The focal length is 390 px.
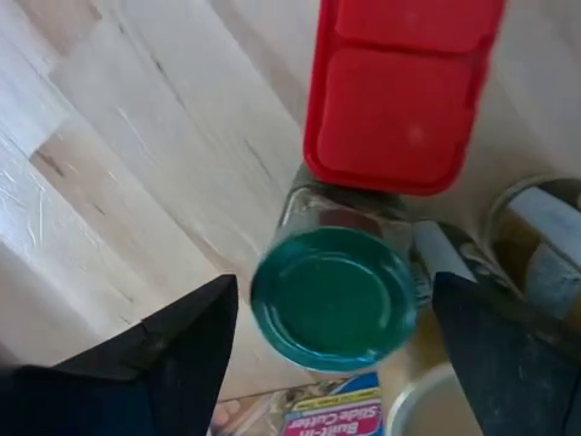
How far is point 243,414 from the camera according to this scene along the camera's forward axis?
0.246 m

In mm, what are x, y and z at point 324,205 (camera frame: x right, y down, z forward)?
(10, -4, 112)

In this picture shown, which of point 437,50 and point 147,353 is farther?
point 437,50

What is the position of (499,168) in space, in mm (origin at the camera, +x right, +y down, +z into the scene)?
(104, -24, 190)

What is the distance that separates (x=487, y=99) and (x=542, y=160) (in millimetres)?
42

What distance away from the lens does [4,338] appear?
0.872 ft

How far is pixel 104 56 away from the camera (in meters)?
0.196

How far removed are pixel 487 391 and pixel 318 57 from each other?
0.093m

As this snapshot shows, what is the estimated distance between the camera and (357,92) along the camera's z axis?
11.0 centimetres

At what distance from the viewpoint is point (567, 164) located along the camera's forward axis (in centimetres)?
18.6

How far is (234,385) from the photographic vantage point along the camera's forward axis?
0.257 meters

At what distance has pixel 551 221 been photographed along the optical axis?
0.492 ft

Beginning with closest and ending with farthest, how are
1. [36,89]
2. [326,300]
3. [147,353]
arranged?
[147,353]
[326,300]
[36,89]

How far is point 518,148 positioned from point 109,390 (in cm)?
20.0

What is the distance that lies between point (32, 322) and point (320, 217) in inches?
9.63

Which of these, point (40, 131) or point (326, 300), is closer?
point (326, 300)

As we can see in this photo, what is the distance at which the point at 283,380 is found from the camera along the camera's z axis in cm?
25.1

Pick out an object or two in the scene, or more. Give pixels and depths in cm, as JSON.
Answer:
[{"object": "red tin", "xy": [403, 90], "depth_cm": 10.8}, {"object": "green-lidded jar", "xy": [333, 300], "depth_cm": 9.7}]
